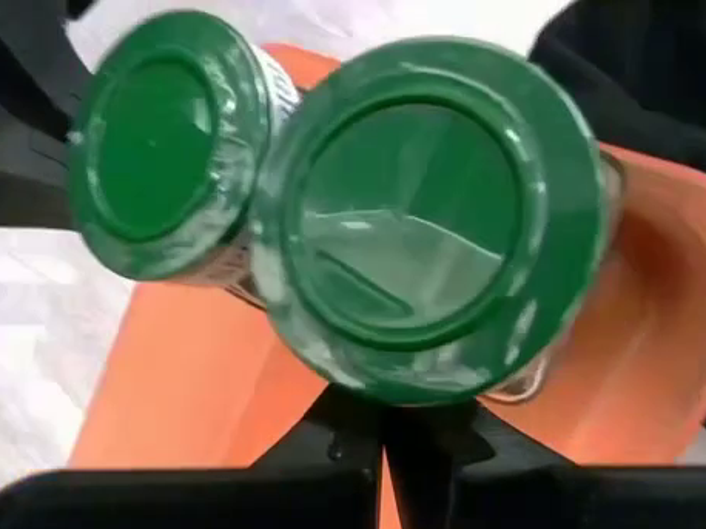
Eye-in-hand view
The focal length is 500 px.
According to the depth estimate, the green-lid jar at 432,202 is 2.5 inches from the camera.
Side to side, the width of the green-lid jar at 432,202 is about 1.8 inches.
